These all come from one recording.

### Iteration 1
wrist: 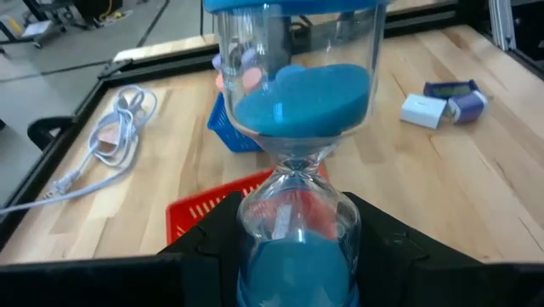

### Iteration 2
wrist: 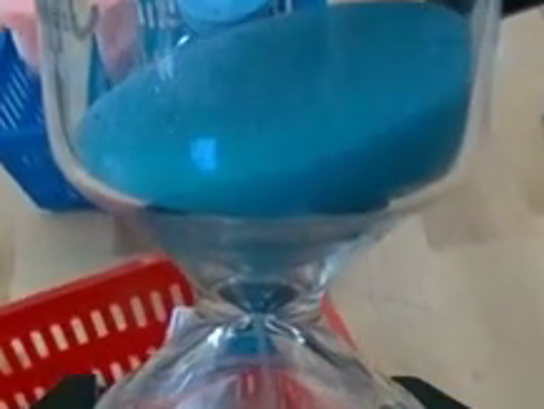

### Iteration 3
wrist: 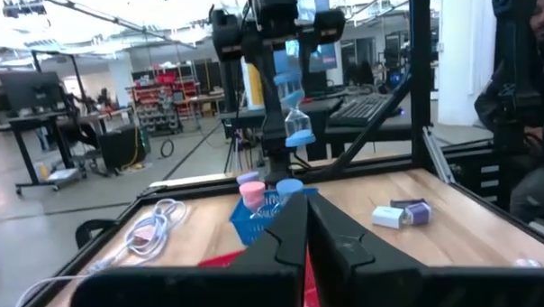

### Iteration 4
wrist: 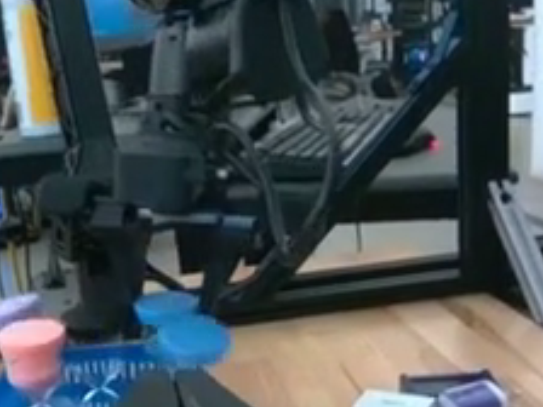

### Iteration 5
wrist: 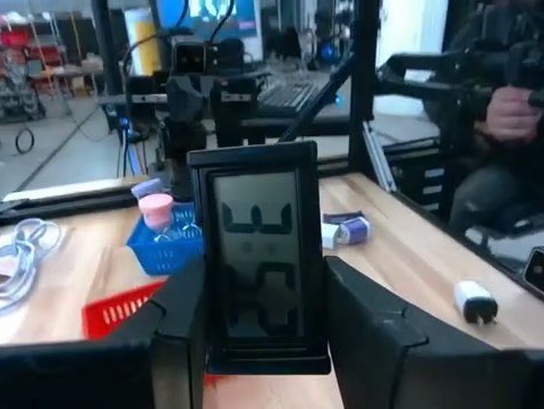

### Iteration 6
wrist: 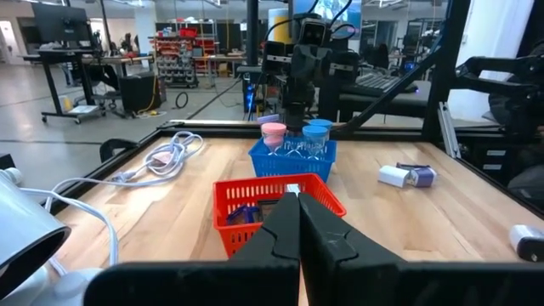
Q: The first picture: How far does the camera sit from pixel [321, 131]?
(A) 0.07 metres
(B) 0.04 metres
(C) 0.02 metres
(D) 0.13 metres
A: A
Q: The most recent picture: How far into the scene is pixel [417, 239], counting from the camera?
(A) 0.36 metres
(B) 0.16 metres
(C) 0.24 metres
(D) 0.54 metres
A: A
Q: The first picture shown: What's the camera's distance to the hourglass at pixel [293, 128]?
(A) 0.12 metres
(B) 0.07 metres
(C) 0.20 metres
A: B
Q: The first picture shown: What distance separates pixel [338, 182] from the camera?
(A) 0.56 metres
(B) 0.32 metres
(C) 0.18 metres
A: B
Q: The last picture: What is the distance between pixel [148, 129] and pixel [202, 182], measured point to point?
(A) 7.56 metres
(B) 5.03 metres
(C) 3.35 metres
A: C
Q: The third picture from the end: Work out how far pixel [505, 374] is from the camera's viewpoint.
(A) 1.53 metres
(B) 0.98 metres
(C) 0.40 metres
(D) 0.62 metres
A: D
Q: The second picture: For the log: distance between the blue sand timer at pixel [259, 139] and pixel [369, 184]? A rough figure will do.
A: 0.01 metres
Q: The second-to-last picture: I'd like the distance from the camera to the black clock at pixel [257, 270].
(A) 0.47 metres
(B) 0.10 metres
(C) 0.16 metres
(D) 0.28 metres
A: B
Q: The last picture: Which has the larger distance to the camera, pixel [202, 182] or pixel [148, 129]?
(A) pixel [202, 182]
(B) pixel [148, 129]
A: B
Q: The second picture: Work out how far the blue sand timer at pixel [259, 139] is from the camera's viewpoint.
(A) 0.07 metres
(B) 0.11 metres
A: A
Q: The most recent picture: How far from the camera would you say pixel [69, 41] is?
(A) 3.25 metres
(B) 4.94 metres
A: A
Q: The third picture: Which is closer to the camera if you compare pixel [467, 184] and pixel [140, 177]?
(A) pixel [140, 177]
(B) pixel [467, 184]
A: B
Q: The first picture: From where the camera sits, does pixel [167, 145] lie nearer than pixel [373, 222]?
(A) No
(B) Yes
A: A
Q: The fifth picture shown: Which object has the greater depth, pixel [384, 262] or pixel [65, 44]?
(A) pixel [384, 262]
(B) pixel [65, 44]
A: B
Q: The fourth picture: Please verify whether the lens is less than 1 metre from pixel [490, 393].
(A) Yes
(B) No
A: A
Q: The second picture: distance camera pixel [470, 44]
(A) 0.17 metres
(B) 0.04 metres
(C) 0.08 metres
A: C
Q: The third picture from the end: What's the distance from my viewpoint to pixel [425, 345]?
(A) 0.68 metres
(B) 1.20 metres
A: A
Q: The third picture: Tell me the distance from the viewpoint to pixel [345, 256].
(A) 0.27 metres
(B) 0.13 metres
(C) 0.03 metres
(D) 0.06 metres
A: D
